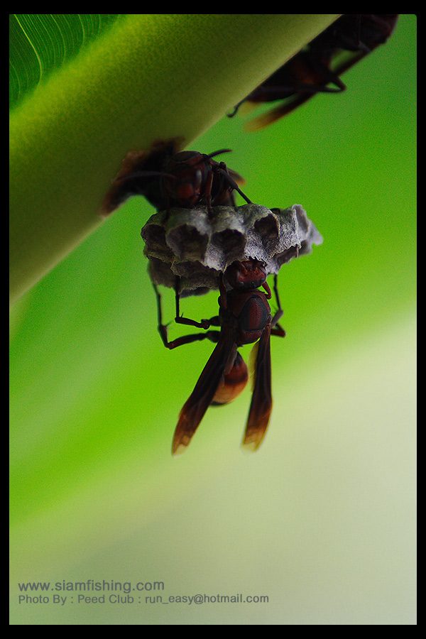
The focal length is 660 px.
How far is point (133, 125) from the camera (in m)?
0.056
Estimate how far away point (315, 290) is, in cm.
9.5
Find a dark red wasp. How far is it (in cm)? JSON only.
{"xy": [226, 356], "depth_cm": 7.5}
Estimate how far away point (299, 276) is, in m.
0.095
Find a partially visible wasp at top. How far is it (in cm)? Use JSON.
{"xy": [320, 64], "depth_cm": 8.6}
